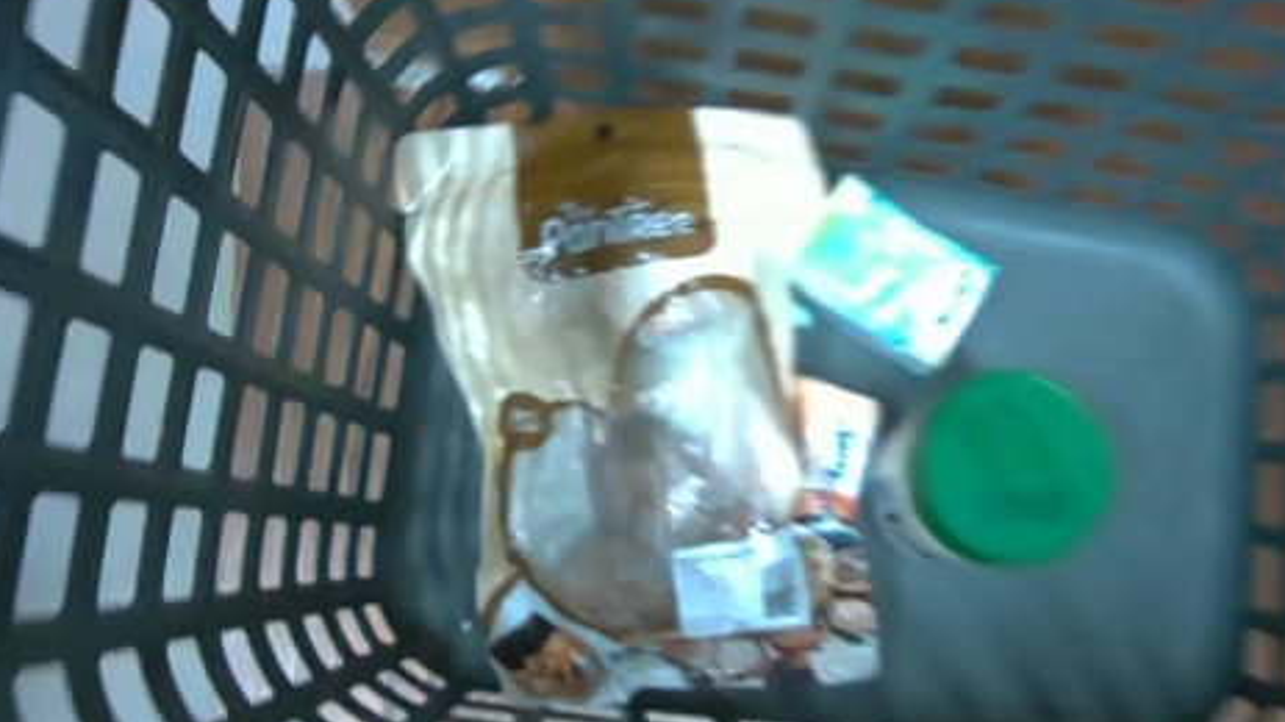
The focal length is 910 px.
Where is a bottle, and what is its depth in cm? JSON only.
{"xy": [1017, 467], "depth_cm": 30.2}
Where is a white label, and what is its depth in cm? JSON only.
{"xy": [742, 581], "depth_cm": 33.6}
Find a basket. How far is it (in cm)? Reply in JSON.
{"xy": [98, 398], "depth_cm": 18.8}
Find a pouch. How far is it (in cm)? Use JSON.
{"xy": [642, 398], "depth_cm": 32.7}
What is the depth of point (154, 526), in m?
0.211
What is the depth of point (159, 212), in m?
0.200
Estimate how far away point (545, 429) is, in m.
0.341
